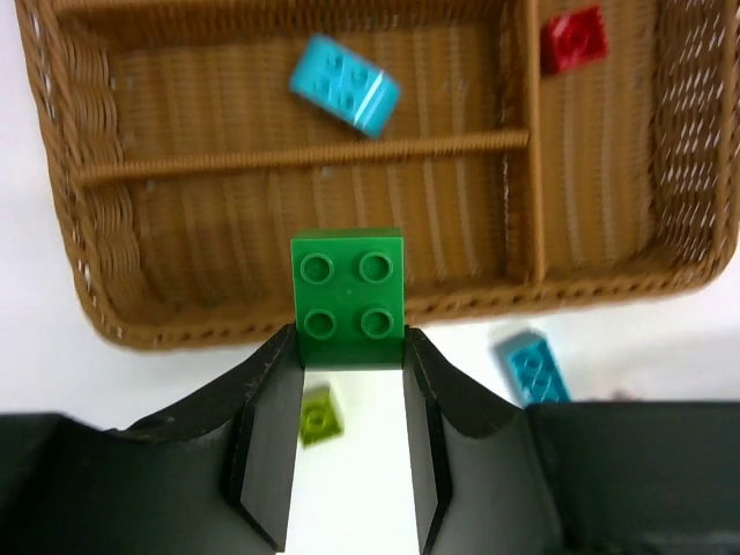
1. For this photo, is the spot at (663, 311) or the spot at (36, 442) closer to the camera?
the spot at (36, 442)
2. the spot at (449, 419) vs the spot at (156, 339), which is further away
the spot at (156, 339)
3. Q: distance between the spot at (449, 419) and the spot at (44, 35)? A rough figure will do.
about 12 inches
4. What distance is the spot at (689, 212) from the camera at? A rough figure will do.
about 12 inches
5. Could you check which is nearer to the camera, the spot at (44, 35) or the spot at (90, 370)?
the spot at (44, 35)
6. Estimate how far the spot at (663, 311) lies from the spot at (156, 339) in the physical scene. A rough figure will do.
about 14 inches
